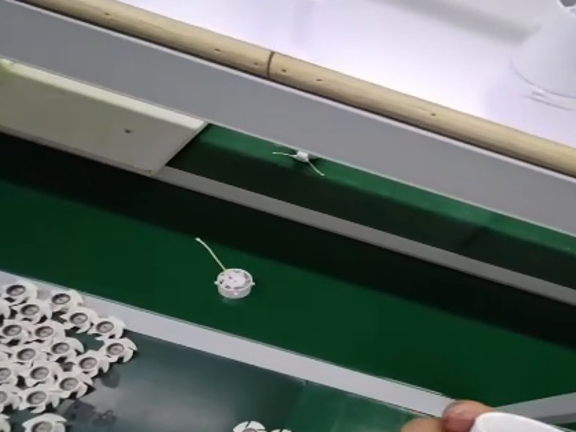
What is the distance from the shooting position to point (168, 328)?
0.578 meters

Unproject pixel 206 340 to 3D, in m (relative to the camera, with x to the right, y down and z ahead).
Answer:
(-0.114, 0.227, 0.569)

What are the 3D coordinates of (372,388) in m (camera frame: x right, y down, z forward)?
(0.114, 0.315, 0.533)

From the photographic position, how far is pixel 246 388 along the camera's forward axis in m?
0.532

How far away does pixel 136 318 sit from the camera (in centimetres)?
58.1

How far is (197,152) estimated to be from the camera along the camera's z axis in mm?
823

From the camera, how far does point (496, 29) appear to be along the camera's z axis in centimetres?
25.9

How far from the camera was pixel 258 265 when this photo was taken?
0.692 m

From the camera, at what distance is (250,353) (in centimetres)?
55.9

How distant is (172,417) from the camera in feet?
1.632

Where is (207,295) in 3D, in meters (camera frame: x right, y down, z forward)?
(-0.128, 0.167, 0.674)

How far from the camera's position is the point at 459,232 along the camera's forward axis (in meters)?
0.717
